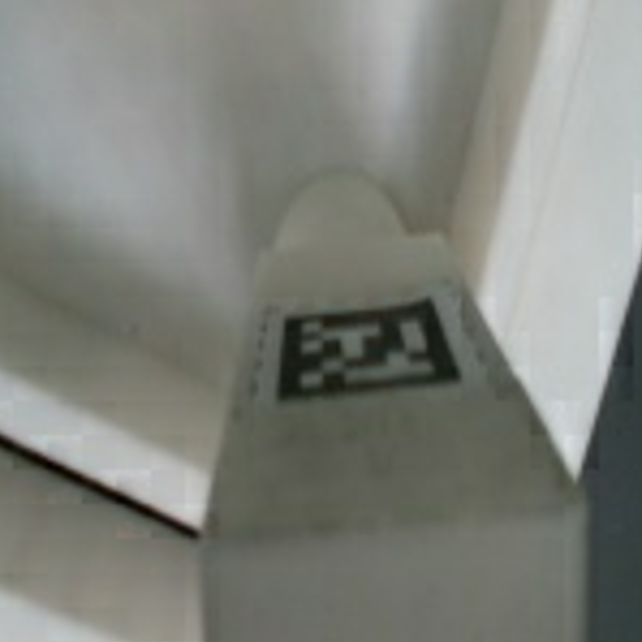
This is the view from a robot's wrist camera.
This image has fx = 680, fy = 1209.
**Question:** Are the camera and the spot at pixel 553,226 less than 20 centimeters apart? True or false?
**Answer:** True.

**Question:** please estimate depth for the spot at pixel 514,277
[centimeters]
**Answer:** Roughly 12.1 centimeters.

**Question:** please estimate depth for the spot at pixel 92,19
[centimeters]
**Answer:** Roughly 13.3 centimeters.

**Question:** What distance is the spot at pixel 286,204 from the camera at? [centimeters]
**Answer:** Roughly 14.2 centimeters.

**Question:** Please tell me the depth of the spot at pixel 170,312 as seen from the camera. [centimeters]
**Answer:** Roughly 14.4 centimeters.

**Question:** What's the range from the camera to the spot at pixel 148,566? [centimeters]
**Answer:** Roughly 13.6 centimeters.

